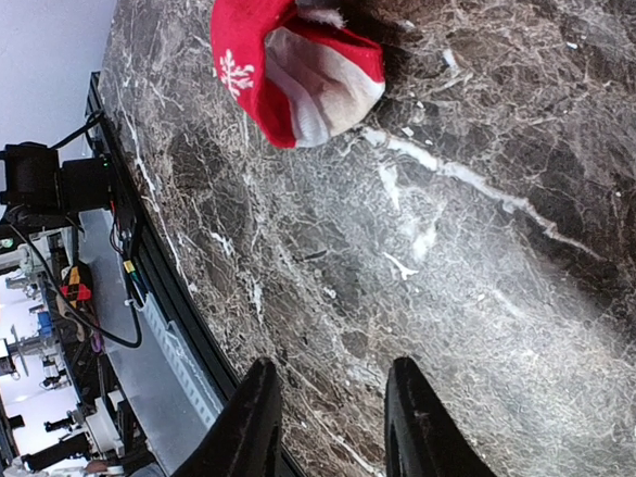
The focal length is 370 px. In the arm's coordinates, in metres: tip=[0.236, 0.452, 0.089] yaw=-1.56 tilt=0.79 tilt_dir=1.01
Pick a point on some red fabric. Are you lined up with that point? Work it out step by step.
Red fabric: pixel (246, 13)
Where the gripper would land, going straight down: (466, 292)
Gap right in the image ≈ -0.057 m
Gap up in the image ≈ 0.104 m
Image right, in the arm's axes = (cos(yaw), sin(yaw)) = (cos(-1.56), sin(-1.56)) = (0.011, -1.000)
Image up, in the arm's axes = (-sin(yaw), cos(yaw)) = (1.000, 0.011)
Move = gap right * image right + gap up * image up = -0.057 * (0.011, -1.000) + 0.104 * (1.000, 0.011) = (0.103, 0.058) m
New position = tip + move = (0.236, 0.452) + (0.103, 0.058) = (0.339, 0.510) m
Distance to move = sqrt(0.103^2 + 0.058^2) = 0.118 m
Lined up (within 0.02 m)? 0.118 >= 0.02, so no
